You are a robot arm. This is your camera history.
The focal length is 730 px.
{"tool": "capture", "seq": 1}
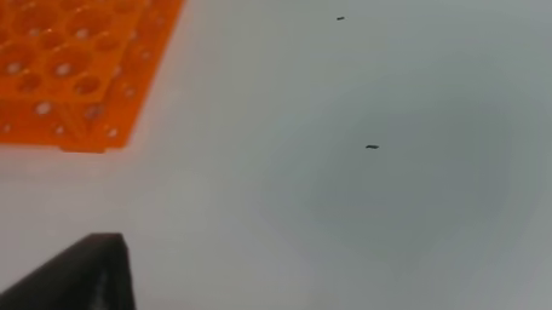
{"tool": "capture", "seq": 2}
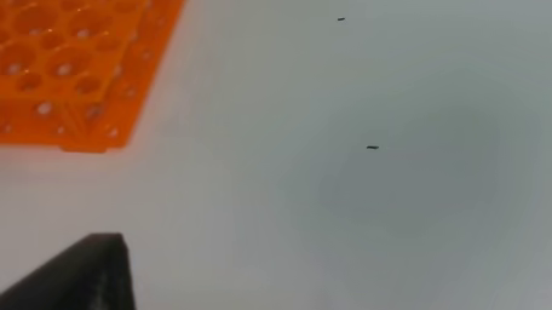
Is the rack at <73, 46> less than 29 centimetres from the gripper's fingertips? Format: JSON {"answer": false}
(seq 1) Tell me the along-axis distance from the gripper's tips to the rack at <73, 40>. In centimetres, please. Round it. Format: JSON {"answer_cm": 34}
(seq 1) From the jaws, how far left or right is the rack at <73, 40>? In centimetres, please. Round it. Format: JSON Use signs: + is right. {"right_cm": -20}
